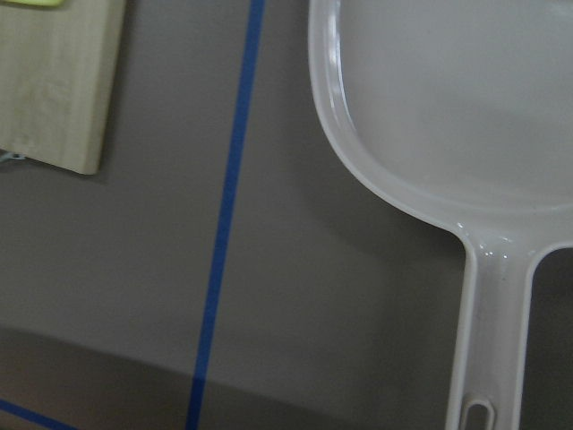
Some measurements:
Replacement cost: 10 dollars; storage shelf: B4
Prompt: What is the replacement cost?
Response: 10 dollars

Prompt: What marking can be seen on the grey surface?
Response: The grey surface is marked with narrow blue stripes.

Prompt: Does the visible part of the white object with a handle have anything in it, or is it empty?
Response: It looks empty

Prompt: Is the point at column 359, row 283 out past 20 cm from the camera?
Response: yes

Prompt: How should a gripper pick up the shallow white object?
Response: Close the gripper gently around its narrow handle and keep it level while lifting.

